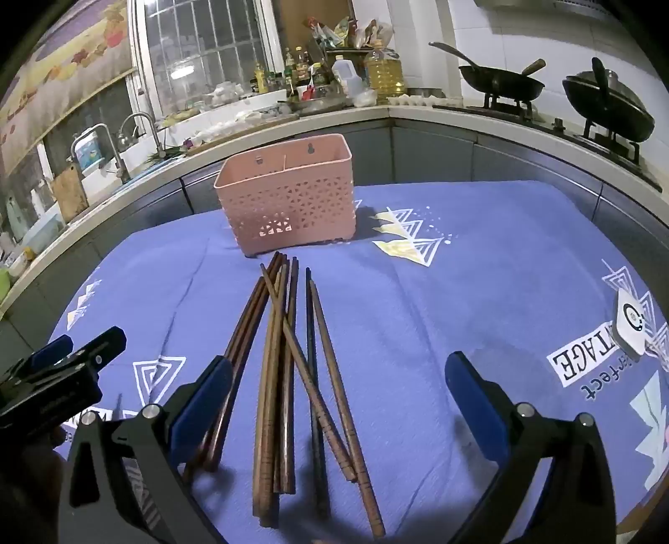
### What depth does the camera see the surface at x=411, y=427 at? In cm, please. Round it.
~15cm.

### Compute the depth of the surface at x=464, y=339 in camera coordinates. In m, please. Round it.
~0.19m.

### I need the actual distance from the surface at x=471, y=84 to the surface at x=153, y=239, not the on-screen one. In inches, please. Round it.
~41in.

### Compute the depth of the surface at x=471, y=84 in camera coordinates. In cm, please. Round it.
~57cm.

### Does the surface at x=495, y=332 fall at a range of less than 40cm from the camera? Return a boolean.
True

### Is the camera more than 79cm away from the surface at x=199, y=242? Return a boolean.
False

